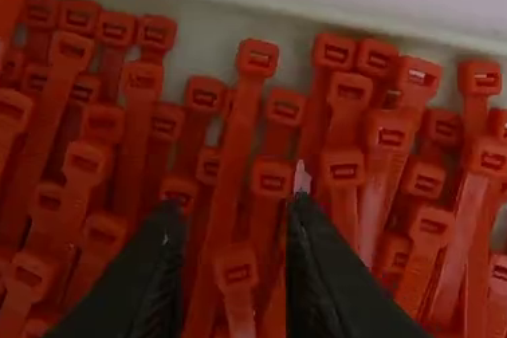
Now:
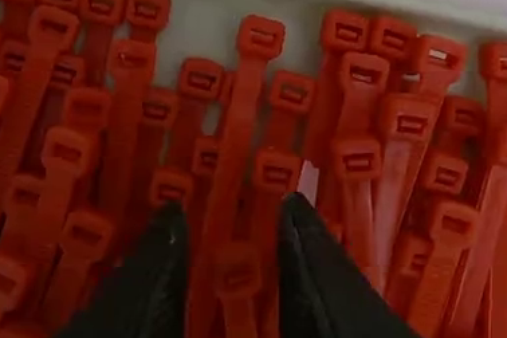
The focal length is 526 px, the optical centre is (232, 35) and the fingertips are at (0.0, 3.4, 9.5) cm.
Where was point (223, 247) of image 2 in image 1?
[224, 245]
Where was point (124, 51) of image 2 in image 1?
[134, 72]
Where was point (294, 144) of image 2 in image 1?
[287, 154]
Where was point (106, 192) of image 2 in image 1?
[120, 198]
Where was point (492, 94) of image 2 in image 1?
[468, 108]
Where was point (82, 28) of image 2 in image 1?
[97, 51]
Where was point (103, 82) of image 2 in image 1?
[117, 100]
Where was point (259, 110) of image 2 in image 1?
[256, 124]
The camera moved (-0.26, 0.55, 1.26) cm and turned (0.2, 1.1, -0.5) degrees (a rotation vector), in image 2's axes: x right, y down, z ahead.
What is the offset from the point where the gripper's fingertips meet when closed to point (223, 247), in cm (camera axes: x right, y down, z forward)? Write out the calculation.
Match in image 1: (224, 245)
Lens distortion: small
Corrected for the turn = (224, 245) rotated by (-0.2, -1.1, 0.5) degrees = (212, 247)
Shift in x = 212 − 223 = -11 px
Pixels from centre = 212 − 232 = -20 px
Depth = (focal length × move right − pixels from centre × move ahead) / shift = (526 × (-0.26) − (-20) × 1.26) / (-11) = (-136.76 − (-25.2)) / (-11) = -111.56 / (-11) = 10.1 cm
Right of the camera = (x − centre x) × depth / focal length = (223 − 232) × 10.1 / 526 = -0.2 cm
Down from the camera = (y − centre y) × depth / focal length = (247 − 35) × 10.1 / 526 = 4.1 cm
From the fingertips = (right, down, depth) − fingertips = (-0.2, 4.1, 10.1) − (0.0, 3.4, 9.5) = (-0.2, 0.7, 0.6) cm
Would the fingertips close on that exact spot? yes
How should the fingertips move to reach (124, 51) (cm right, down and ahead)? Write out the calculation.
Match in image 1: (134, 72)
Lens distortion: small
Corrected for the turn = (134, 72) rotated by (-0.2, -1.1, 0.5) degrees = (123, 73)
Shift in y = 73 − 51 = 22 px
Pixels from centre = 73 − 35 = 38 px
Depth = (focal length × move down − pixels from centre × move ahead) / shift = (526 × 0.55 − 38 × 1.26) / 22 = (289.3 − 47.88) / 22 = 241.42 / 22 = 11.0 cm
Right of the camera = (x − centre x) × depth / focal length = (124 − 232) × 11.0 / 526 = -2.3 cm
Down from the camera = (y − centre y) × depth / focal length = (51 − 35) × 11.0 / 526 = 0.3 cm
From the fingertips = (right, down, depth) − fingertips = (-2.3, 0.3, 11.0) − (0.0, 3.4, 9.5) = (-2.3, -3.1, 1.5) cm
Would the fingertips close on that exact spot? no
